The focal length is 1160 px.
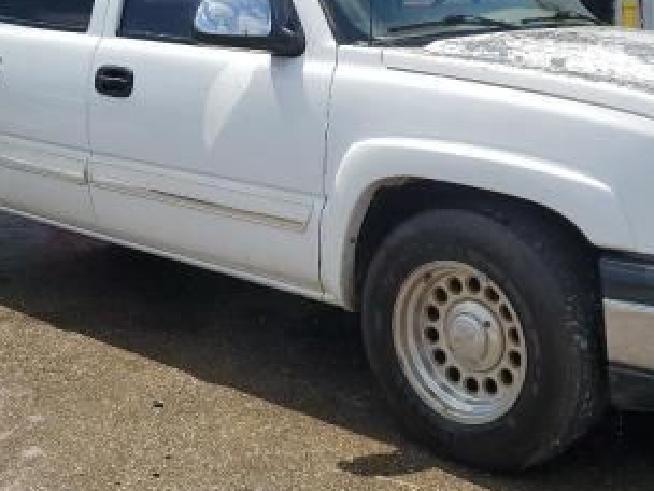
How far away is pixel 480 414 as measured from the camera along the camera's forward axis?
372cm

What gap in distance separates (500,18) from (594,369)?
1538mm

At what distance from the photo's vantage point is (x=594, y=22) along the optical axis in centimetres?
469

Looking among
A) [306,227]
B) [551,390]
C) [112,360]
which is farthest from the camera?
[112,360]

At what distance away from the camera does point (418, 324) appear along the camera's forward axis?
3.85 m

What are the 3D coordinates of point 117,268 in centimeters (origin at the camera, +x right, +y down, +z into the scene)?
(-113, 12, 629)

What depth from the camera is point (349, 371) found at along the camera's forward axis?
4.73m

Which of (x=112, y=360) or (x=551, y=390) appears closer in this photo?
(x=551, y=390)

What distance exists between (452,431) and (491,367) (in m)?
0.26

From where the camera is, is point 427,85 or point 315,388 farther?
point 315,388

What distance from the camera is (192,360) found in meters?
4.83

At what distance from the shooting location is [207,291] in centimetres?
583

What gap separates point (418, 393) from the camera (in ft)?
12.6

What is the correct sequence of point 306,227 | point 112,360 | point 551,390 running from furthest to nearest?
point 112,360 → point 306,227 → point 551,390

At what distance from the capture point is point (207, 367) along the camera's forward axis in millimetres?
4758

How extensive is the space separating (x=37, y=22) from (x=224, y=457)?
7.47 feet

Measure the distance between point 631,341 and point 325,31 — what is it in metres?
1.50

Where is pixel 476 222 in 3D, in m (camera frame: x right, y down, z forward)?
(0.46, -0.07, 3.56)

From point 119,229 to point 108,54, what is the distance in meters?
0.72

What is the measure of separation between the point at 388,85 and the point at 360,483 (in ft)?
4.17

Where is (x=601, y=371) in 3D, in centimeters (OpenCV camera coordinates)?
(81, 37, 347)

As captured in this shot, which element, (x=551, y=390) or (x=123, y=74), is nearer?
(x=551, y=390)

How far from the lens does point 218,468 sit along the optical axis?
380 centimetres
